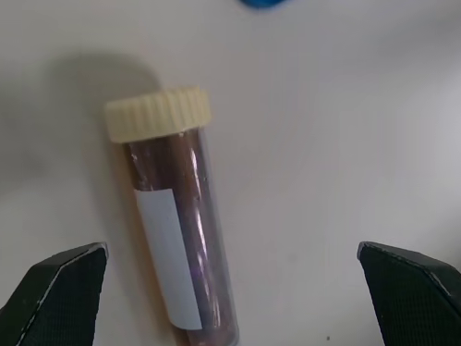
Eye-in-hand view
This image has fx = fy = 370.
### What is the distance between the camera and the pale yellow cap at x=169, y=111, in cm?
11.9

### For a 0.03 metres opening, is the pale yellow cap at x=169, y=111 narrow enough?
yes

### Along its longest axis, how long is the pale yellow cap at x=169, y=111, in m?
0.039

